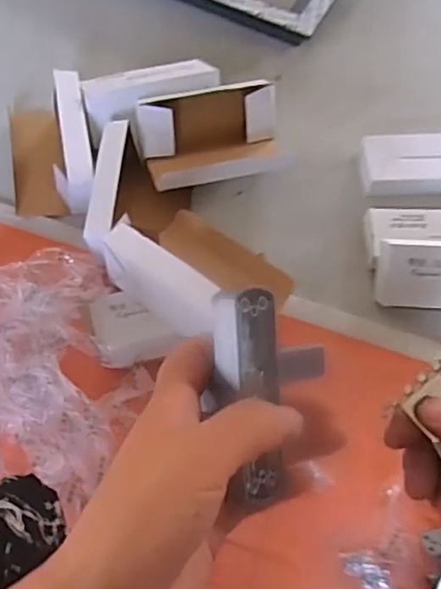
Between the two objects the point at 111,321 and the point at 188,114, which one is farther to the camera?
the point at 188,114

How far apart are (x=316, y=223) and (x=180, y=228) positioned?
258 mm

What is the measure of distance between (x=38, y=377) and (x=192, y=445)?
1.855ft

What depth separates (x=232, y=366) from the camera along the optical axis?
0.929 ft

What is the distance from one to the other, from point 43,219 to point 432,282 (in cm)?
60.8

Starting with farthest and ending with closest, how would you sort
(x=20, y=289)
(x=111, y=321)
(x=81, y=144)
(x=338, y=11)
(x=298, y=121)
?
(x=338, y=11) > (x=298, y=121) > (x=81, y=144) > (x=111, y=321) > (x=20, y=289)

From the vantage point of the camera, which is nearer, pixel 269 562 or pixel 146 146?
pixel 269 562

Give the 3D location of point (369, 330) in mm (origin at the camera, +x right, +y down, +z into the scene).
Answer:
(223, 55, 979)

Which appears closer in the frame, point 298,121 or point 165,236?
point 165,236

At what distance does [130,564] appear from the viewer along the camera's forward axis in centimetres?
21.0

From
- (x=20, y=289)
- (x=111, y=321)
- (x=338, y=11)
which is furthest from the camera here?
(x=338, y=11)

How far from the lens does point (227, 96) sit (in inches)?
40.87

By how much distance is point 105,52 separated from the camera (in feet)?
3.711

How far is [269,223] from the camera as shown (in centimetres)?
104.5

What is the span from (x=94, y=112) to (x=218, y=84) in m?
0.215

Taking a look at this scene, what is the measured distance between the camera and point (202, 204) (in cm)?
101.8

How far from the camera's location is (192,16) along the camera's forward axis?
115.6 cm

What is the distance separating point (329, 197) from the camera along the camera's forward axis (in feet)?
3.493

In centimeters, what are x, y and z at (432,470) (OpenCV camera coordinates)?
(9.9, 8.3, 30.6)

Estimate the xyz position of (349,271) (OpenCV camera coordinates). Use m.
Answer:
(0.202, -0.037, 1.025)

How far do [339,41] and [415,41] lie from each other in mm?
157

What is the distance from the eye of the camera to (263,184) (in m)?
1.059

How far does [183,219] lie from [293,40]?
1.536 ft
